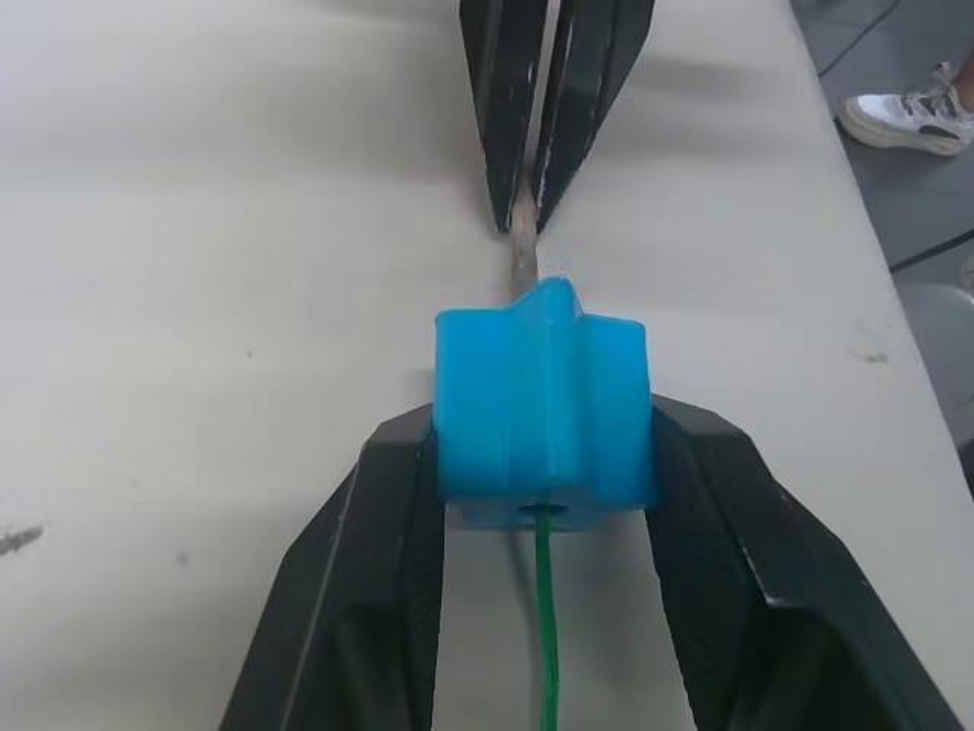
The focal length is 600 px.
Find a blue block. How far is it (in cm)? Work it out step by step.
Pixel: (542, 410)
Edge pixels: (433, 410), (649, 399)
Size in the image = sqrt((649 - 433)^2 + (410 - 399)^2) = 216 px
Real size ≈ 3.0 cm
Depth = focal length * real size / size in the image = 600 * 3.0 / 216 = 8.3 cm
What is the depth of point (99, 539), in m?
0.089
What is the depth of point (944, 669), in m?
0.089
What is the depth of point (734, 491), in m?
0.066
